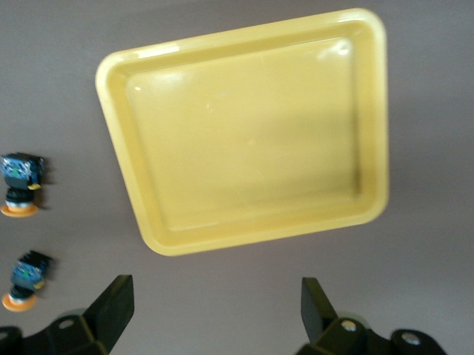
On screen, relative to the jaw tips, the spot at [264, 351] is lower.
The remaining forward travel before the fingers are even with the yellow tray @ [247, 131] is 22.5 centimetres.
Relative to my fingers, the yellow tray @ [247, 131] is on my right.
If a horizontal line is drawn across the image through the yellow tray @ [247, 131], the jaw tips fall below it.
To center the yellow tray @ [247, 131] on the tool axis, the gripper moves 2.4 centimetres right and 9.7 centimetres up.
